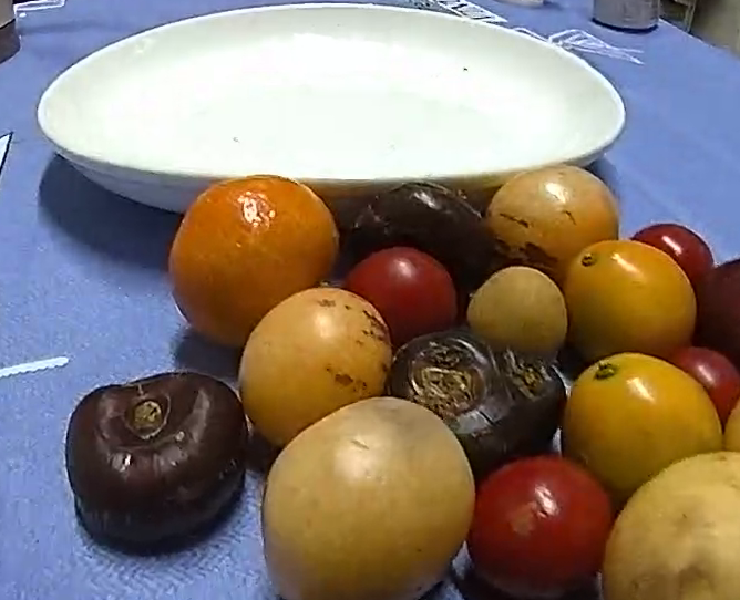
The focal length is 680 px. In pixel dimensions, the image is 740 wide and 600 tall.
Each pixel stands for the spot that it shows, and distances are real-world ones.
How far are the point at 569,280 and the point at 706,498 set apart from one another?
0.088 metres

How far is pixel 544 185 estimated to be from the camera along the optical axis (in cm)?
19.5

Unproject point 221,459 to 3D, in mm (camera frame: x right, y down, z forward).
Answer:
(-32, 33, 139)

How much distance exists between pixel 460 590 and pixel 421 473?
3.6cm

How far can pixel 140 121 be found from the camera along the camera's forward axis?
1.007 feet

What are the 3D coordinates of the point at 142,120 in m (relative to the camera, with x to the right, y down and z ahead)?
(-0.108, -0.091, 0.309)

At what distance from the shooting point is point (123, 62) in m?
0.333

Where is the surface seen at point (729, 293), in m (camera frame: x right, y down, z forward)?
(0.101, -0.006, 0.175)

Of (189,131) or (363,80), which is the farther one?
(363,80)

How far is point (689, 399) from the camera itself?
0.133 meters

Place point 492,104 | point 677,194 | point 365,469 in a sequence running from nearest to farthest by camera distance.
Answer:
1. point 365,469
2. point 677,194
3. point 492,104

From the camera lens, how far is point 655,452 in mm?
129

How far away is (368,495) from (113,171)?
15.3 cm

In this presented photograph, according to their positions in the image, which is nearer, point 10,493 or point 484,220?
point 10,493

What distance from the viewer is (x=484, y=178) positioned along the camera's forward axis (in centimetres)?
20.6

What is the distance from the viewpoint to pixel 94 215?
0.256 meters

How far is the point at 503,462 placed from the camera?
14.2 cm

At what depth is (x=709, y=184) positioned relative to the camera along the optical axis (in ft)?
1.018

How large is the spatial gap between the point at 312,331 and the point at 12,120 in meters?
0.320

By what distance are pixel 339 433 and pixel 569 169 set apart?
12.9 cm

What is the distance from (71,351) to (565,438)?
14.1 centimetres

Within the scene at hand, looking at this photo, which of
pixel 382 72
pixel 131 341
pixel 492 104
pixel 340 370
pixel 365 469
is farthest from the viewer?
pixel 382 72

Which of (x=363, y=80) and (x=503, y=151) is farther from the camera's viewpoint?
(x=363, y=80)
